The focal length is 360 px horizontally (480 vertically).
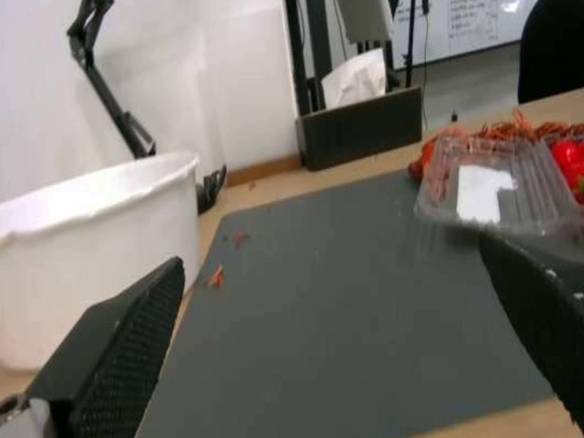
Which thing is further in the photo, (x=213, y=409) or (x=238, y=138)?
(x=238, y=138)

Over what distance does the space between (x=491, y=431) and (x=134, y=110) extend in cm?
72.7

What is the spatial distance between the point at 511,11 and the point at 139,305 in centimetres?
321.7

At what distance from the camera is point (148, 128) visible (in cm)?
72.7

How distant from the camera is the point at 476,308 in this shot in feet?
0.77

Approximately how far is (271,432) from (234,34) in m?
0.58

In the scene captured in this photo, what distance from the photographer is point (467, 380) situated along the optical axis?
0.19m

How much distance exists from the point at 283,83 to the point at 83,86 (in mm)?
386

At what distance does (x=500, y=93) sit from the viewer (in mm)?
2926

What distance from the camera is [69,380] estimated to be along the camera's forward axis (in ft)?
0.24

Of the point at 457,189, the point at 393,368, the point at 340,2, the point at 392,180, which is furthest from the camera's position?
the point at 340,2

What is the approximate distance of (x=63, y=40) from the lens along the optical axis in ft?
2.23

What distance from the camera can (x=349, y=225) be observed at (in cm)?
40.4

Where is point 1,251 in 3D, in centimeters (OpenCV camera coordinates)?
(-19.9, 1.7, 24.8)

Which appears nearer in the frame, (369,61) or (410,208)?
(410,208)

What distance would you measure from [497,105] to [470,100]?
0.24 metres

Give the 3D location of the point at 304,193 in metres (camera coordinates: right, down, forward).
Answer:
(0.019, -0.030, 0.558)

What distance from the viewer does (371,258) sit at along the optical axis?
0.33 m

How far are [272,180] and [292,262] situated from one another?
334 mm

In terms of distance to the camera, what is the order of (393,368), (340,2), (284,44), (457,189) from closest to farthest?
(393,368)
(457,189)
(284,44)
(340,2)

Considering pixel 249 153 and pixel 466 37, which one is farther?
pixel 466 37

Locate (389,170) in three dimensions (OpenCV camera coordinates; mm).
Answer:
(157, -59, 574)

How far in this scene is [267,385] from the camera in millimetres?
219
